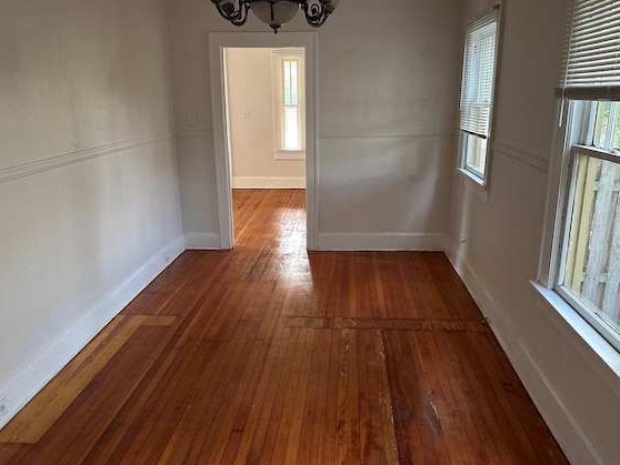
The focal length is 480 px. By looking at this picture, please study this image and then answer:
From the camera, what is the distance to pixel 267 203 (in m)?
6.88

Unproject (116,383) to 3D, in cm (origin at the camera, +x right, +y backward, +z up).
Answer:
(-105, -264, -82)

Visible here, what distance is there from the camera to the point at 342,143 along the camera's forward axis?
452 centimetres

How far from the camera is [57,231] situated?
2.74 meters

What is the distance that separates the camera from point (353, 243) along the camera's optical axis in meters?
4.81

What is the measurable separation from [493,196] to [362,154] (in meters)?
1.64

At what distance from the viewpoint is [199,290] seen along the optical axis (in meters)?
3.87

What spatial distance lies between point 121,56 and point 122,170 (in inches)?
32.5

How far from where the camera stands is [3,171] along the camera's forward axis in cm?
228

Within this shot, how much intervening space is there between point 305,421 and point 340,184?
273cm

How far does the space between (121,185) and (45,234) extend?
0.96 metres

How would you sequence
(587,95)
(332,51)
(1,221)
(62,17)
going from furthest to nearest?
(332,51), (62,17), (1,221), (587,95)

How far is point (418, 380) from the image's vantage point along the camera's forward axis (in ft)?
8.57

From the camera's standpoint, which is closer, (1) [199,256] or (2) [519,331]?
(2) [519,331]

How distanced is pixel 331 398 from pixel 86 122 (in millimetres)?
2233

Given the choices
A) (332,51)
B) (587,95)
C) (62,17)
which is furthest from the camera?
(332,51)

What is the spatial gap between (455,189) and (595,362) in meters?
2.75

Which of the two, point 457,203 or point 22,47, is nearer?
point 22,47

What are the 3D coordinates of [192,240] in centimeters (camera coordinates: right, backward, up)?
(-118, -487, -8)

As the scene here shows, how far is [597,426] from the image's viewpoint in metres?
1.82

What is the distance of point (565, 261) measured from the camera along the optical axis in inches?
87.7

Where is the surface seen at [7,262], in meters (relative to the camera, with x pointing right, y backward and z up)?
(-1.45, -2.34, -0.14)

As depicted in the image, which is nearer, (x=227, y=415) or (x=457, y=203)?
(x=227, y=415)
